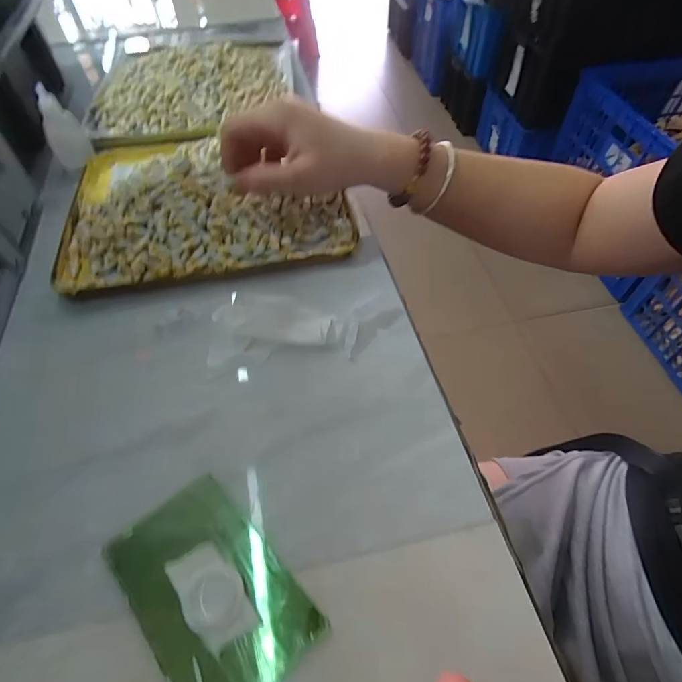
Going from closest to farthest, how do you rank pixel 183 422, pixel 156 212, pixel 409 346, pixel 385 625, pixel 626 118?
pixel 385 625
pixel 183 422
pixel 409 346
pixel 156 212
pixel 626 118

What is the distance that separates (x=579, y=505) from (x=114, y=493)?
1.223ft

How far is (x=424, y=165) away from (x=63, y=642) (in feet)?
1.177

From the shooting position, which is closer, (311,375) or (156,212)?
(311,375)

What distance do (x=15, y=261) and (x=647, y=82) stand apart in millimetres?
1726

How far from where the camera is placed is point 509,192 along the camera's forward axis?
34.3 centimetres

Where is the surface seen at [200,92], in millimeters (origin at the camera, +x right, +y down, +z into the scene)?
(-165, -291, 480)

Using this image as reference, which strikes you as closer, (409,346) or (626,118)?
(409,346)

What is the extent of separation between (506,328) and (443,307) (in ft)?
0.678

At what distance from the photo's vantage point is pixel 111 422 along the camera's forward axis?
0.842 ft

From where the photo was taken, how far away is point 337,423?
0.250 metres

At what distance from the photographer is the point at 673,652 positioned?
266mm

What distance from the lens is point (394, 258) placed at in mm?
1228

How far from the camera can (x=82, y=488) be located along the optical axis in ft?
0.758

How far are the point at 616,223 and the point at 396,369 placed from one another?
0.212 meters

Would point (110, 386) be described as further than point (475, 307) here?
No

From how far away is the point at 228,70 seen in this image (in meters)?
0.530

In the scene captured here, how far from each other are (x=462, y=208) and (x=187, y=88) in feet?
1.188

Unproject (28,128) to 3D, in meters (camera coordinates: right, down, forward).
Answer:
(-0.325, -0.221, 0.420)

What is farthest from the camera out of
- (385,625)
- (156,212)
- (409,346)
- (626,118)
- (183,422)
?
(626,118)

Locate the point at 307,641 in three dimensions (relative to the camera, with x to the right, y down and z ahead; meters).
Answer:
(-0.016, 0.140, 0.188)

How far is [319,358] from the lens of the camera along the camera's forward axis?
0.279 m

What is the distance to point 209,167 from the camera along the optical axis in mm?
371
